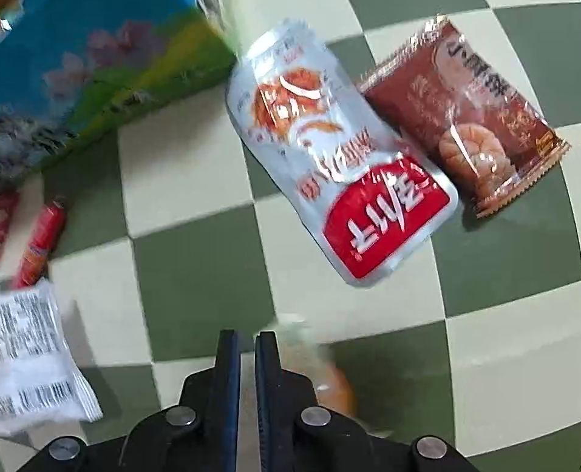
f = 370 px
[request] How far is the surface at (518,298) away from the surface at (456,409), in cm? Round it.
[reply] 5
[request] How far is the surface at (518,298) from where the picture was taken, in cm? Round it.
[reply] 14
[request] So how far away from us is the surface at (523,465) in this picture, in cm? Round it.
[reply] 12
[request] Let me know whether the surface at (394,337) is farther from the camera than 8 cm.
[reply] yes
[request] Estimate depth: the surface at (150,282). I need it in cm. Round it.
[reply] 18
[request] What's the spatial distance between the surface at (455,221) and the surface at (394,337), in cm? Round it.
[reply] 5
